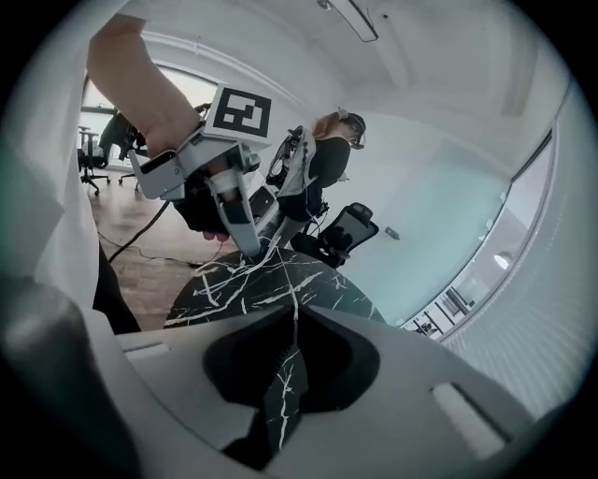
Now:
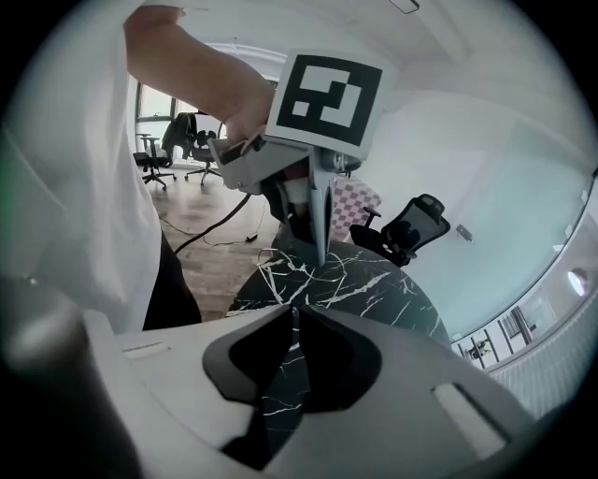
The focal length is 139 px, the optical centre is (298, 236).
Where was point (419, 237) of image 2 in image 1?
[351, 239]
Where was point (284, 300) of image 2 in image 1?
[220, 305]
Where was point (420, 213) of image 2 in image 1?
[352, 219]
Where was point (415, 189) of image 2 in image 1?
[348, 198]
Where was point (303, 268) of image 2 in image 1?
[238, 275]
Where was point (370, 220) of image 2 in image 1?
[307, 227]
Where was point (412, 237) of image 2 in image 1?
[345, 240]
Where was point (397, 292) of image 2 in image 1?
[330, 288]
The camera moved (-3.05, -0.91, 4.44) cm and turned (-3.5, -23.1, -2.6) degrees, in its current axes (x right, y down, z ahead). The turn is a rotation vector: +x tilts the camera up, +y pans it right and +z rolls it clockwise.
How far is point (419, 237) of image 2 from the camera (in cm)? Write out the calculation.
Same point in image 1: (351, 239)
Lens distortion: too large to triangulate
Depth ≈ 111.8 cm
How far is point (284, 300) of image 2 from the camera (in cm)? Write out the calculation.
Same point in image 1: (220, 305)
Lens distortion: too large to triangulate
Depth ≈ 31.4 cm
